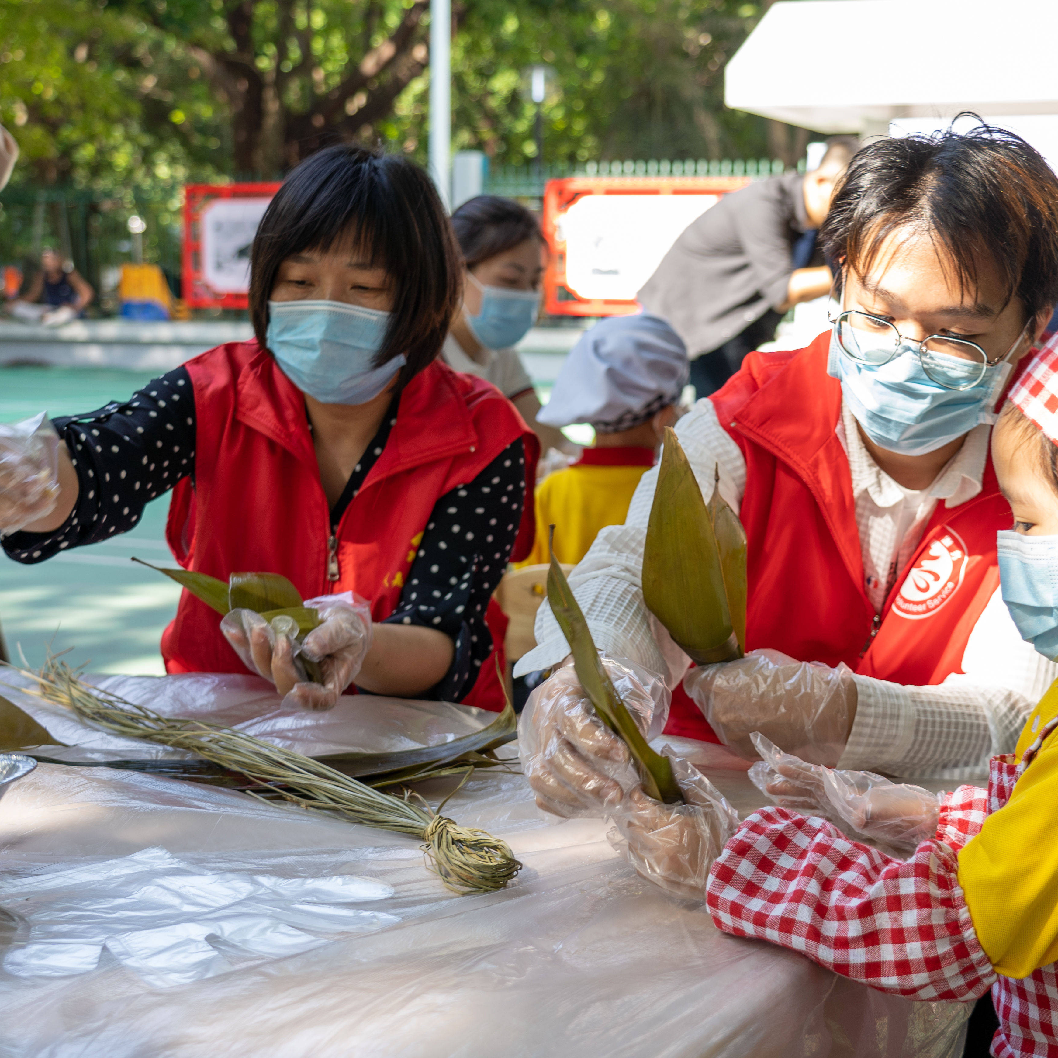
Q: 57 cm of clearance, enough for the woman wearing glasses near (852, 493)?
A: yes
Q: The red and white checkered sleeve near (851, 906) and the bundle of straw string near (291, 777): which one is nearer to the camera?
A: Should be the red and white checkered sleeve.
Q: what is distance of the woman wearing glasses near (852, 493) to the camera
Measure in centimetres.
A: The woman wearing glasses near (852, 493) sits about 203.9 cm away.
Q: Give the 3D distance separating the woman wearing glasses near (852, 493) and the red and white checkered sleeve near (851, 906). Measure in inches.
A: It's about 25.5 in.
